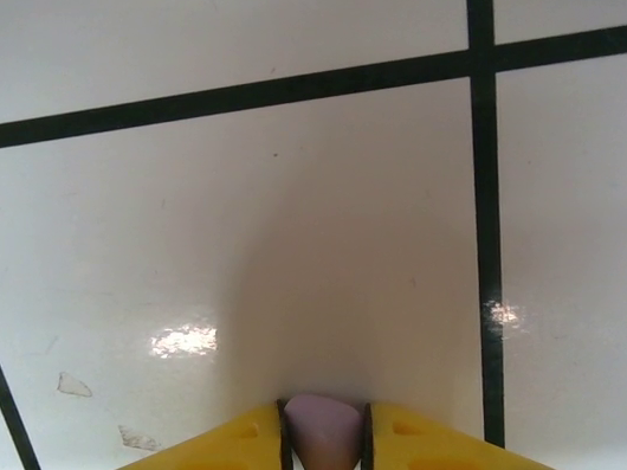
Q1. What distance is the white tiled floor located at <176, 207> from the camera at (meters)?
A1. Around 0.083 meters.

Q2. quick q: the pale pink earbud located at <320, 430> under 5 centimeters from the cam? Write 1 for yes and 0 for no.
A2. 0

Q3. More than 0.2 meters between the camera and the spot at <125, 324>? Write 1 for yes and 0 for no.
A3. 0

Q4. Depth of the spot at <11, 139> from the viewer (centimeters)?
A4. Around 8.2 centimeters.

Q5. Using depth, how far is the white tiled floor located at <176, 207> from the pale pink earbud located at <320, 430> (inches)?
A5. Around 2.0 inches.

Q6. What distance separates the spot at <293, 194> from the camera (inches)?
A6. Around 3.2 inches.

